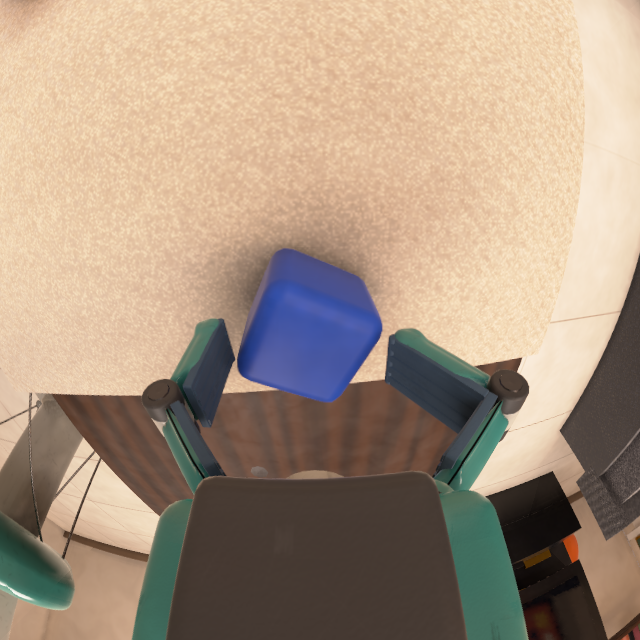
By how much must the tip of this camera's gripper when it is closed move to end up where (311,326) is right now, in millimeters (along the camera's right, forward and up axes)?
(-5, -27, 6)

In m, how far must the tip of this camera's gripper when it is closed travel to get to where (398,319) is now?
0.056

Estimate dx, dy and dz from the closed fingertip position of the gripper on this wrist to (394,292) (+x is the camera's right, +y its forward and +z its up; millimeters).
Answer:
(38, 25, 23)

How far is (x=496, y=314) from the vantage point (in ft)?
0.569

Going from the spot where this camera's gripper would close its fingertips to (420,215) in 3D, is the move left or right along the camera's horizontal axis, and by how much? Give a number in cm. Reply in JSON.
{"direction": "right", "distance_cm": 4.8}

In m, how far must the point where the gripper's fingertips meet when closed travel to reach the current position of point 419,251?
0.067

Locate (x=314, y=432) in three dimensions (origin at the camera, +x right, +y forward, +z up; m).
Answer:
(-0.006, 0.343, -0.133)

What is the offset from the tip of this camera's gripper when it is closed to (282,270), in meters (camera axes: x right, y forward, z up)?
(-0.016, -0.023, 0.027)

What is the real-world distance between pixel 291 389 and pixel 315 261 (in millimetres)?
58

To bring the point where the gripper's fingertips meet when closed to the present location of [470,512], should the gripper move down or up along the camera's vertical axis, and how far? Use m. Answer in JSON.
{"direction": "down", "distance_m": 0.028}

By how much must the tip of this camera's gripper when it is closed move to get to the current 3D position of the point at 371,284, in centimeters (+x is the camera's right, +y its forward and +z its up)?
(2.5, 2.1, 2.7)

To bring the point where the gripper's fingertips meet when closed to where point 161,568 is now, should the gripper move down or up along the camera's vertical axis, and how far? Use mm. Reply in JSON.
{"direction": "down", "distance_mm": 37}

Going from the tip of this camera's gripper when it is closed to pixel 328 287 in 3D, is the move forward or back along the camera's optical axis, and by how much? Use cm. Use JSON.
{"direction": "back", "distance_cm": 1.9}

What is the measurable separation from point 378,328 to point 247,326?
5.4cm

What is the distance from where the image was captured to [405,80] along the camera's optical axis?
0.340ft

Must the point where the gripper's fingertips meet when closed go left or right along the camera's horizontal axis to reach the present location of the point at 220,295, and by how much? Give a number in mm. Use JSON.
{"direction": "left", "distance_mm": 55}

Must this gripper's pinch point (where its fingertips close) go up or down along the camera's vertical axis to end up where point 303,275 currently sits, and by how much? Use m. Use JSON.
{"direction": "up", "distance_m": 0.025}

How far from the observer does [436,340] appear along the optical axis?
0.180m

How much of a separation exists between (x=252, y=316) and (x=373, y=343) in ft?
0.158

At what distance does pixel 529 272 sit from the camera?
158mm
